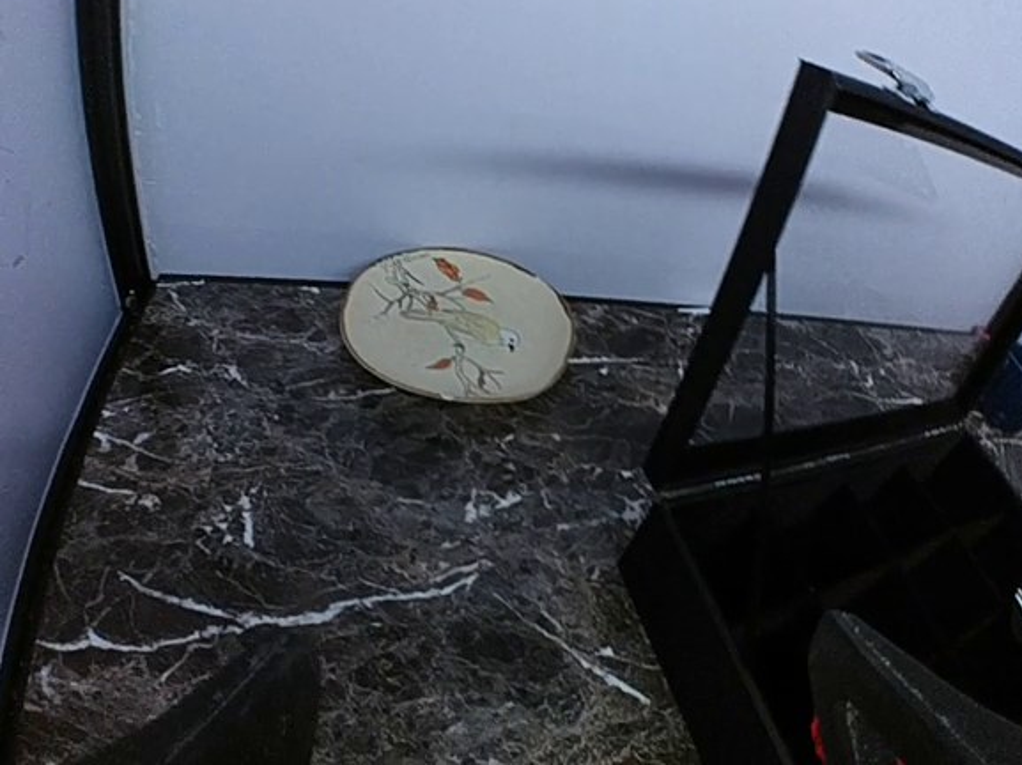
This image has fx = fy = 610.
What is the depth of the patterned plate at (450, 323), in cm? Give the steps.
Physical span ~ 19.5 cm
Edge pixels: (342, 325), (572, 325)
Span in pixels = 572 - 342 = 230 px
Depth = focal length * physical span / span in pixels = 610 * 19.5 / 230 = 51.7 cm
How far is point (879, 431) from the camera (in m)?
0.432
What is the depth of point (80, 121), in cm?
36.6
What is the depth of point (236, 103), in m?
0.430
